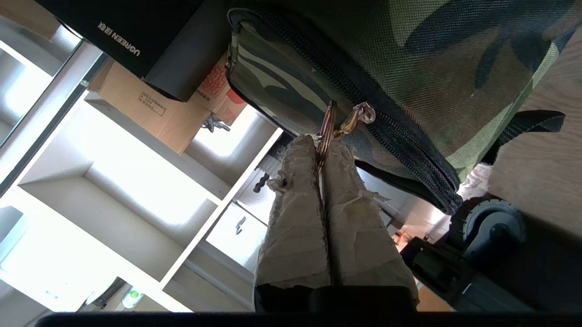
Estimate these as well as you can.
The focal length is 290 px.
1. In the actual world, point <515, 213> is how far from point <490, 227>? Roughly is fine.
roughly 2 inches
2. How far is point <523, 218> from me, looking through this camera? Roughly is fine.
roughly 21 inches
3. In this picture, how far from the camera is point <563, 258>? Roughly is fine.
roughly 20 inches
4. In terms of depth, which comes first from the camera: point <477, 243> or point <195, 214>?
point <477, 243>
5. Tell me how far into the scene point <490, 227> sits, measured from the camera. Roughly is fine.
roughly 23 inches
